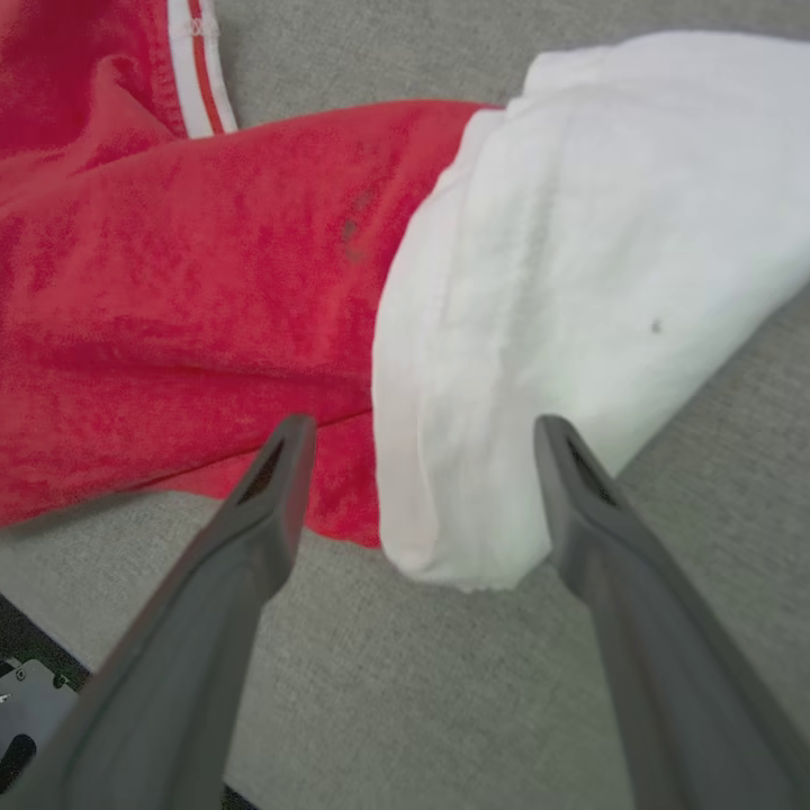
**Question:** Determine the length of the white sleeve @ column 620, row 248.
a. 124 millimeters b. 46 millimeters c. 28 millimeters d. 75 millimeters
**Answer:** a

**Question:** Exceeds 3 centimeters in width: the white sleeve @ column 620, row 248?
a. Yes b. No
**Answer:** a

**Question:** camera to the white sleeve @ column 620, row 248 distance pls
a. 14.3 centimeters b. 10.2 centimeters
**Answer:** b

